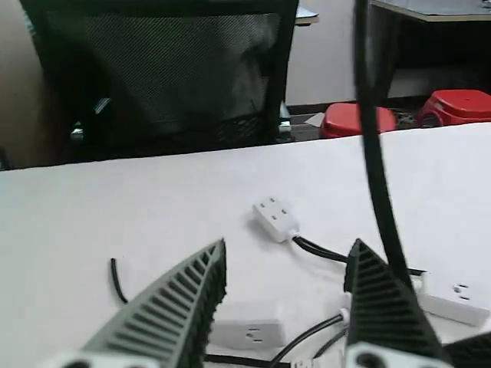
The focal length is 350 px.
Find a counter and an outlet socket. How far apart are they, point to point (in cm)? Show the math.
Counter: pixel (154, 199), depth ≈ 40.2 cm
Outlet socket: pixel (275, 218), depth ≈ 34.1 cm
Difference in the image plane ≈ 13.6 cm
Depth difference = 40.2 − 34.1 = 6.1 cm
Distance = √(difference in the image plane² + depth difference²) = √(13.6² + 6.1²) = 14.9 cm
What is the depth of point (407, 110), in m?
2.260
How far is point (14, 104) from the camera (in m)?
1.082
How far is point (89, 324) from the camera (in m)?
0.268
